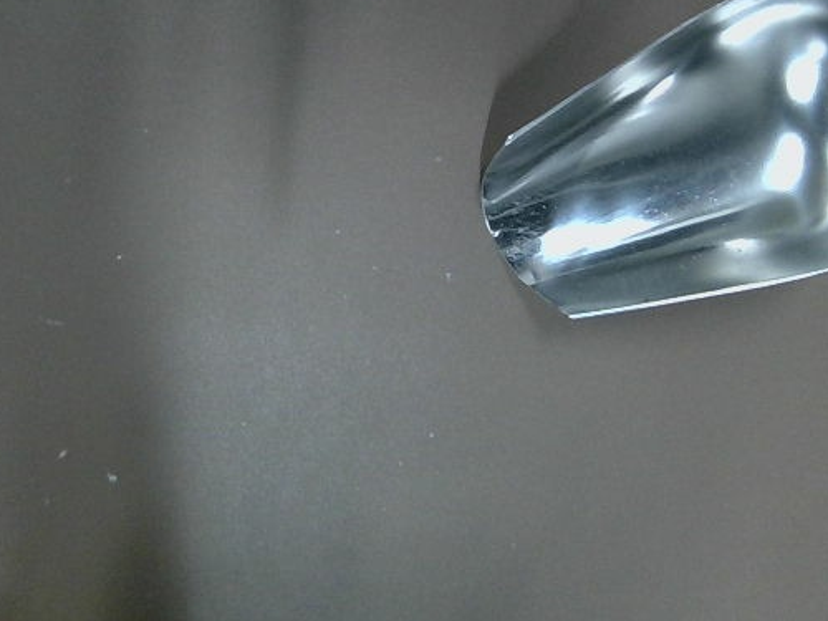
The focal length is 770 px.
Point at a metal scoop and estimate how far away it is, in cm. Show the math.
Location: (764, 146)
Endpoints: (665, 37), (786, 280)
Span in pixels = sqrt((786 - 665)**2 + (280 - 37)**2) = 271 px
Real span ~ 9.4 cm
Distance = focal length * real span / span in pixels = 770 * 9.4 / 271 = 26.7 cm
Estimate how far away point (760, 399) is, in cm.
30.8
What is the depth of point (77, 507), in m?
0.281
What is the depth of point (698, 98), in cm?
24.9
